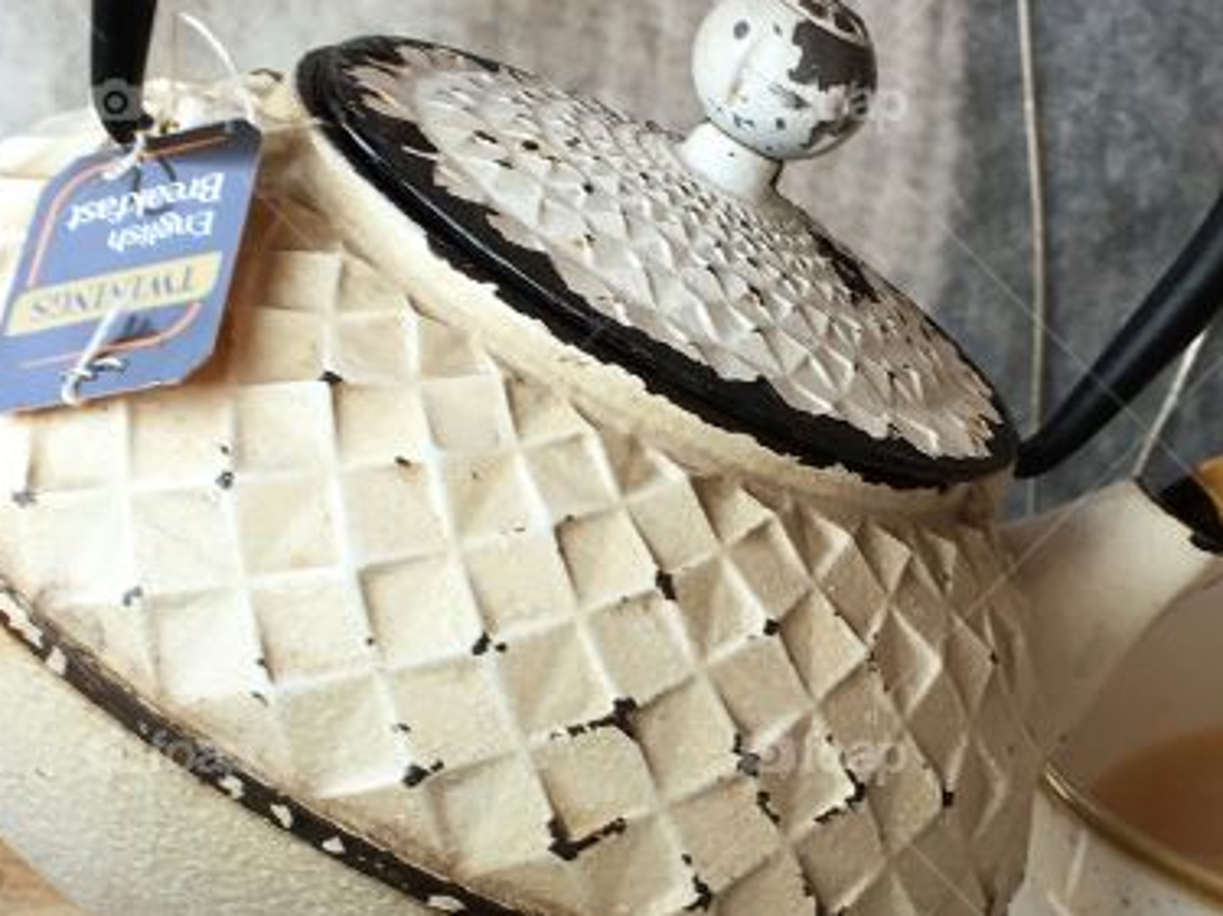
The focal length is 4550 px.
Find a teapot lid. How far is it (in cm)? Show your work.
Position in the image: (679, 233)
Opposite edges: (334, 44), (1006, 415)
Apparent size = √((1006 - 334)² + (415 - 44)²) = 768 px
Physical size ≈ 7.8 cm
Depth = focal length · physical size / apparent size = 4550 · 7.8 / 768 = 46.2 cm
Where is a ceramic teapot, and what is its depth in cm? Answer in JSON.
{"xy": [516, 532], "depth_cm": 43.5}
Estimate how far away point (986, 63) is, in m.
0.710
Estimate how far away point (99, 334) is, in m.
0.439
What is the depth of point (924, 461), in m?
0.458
